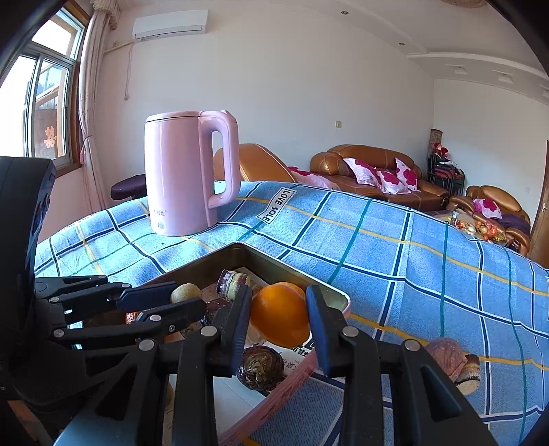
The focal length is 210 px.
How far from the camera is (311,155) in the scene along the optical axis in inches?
95.91

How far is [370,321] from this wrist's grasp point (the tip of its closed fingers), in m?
0.128

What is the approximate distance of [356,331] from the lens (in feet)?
0.245

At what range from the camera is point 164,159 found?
0.295m

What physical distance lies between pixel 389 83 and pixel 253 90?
2222 millimetres

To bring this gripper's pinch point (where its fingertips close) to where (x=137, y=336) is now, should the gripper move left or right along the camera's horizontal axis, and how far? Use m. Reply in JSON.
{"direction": "left", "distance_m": 0.073}

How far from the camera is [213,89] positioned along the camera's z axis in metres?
1.705

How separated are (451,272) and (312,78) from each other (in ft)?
8.609

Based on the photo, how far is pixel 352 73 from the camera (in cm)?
208.0

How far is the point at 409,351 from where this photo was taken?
0.192 ft

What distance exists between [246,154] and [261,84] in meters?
1.338

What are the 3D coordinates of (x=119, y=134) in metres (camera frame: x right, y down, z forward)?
(-1.591, -1.033, 1.503)

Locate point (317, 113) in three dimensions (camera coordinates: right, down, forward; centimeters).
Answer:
(49.7, -149.6, 221.3)

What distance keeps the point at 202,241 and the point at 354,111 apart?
9.516 ft

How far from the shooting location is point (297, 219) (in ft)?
1.165

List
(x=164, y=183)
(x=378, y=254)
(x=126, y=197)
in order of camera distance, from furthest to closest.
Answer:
(x=126, y=197)
(x=164, y=183)
(x=378, y=254)

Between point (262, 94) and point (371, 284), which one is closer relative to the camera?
point (371, 284)

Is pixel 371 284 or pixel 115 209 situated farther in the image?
pixel 115 209

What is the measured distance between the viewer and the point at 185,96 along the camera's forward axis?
63.98 inches

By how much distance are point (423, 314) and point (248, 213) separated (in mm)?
333

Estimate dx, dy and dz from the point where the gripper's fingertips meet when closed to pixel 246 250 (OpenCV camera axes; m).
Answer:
(-0.037, -0.020, 0.114)

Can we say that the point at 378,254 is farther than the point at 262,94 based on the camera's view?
No

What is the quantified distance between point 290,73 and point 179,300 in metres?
2.588

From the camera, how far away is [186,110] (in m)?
1.698

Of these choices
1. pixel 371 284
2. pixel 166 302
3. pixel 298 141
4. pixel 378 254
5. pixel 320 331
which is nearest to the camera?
pixel 320 331

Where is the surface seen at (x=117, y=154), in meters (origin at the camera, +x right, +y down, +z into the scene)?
(-1.642, -0.840, 1.582)

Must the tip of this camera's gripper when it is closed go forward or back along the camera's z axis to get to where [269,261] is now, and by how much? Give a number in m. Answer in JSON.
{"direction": "forward", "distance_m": 0.092}
